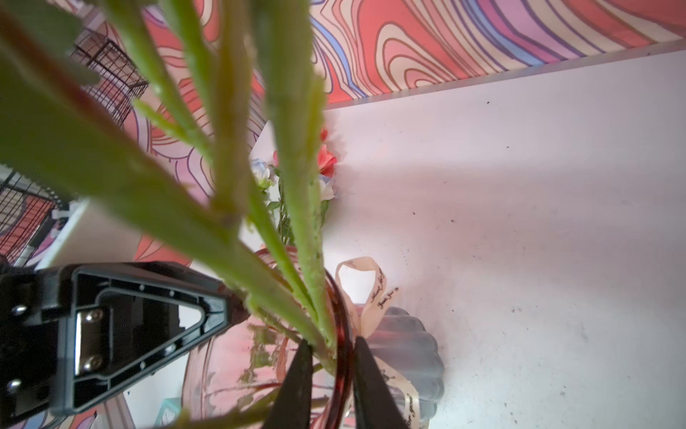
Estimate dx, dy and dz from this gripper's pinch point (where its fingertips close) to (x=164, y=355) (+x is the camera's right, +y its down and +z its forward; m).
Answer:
(-0.085, 0.019, 0.032)

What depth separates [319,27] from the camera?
0.45 meters

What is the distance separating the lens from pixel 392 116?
1.447 ft

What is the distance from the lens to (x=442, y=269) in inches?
11.10

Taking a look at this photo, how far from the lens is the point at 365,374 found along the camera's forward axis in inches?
2.85

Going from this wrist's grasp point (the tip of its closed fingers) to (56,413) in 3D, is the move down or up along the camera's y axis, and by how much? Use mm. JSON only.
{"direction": "down", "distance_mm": 40}

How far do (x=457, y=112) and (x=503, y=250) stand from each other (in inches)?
8.47

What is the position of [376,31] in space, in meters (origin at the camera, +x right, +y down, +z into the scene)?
(0.081, -0.293, 0.412)

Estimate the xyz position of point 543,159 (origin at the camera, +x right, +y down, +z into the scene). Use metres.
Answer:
(0.248, -0.058, 0.276)

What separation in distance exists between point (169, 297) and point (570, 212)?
35.2cm

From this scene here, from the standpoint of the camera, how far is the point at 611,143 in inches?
9.84

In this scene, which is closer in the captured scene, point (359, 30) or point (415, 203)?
point (415, 203)

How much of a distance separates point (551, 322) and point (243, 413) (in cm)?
26.2

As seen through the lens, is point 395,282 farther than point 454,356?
Yes

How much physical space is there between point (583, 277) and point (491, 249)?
72 millimetres

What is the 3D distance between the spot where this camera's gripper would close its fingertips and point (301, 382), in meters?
0.03

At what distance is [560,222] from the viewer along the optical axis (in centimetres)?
24.4

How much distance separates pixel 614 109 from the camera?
0.859 ft

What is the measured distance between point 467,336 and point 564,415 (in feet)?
0.26

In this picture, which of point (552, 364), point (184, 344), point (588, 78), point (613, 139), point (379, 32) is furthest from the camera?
point (379, 32)

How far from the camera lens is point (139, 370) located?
124mm

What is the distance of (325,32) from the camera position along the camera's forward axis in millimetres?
453

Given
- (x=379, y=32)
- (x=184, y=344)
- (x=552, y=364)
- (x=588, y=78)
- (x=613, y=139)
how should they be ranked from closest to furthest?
(x=184, y=344) → (x=552, y=364) → (x=613, y=139) → (x=588, y=78) → (x=379, y=32)

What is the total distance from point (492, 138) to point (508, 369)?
0.835ft

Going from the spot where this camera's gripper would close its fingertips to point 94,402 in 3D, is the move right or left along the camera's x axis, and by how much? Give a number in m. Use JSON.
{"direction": "left", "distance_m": 0.113}

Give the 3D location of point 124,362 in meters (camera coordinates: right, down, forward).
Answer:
(-0.108, 0.074, 0.127)

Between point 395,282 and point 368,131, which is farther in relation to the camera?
point 368,131
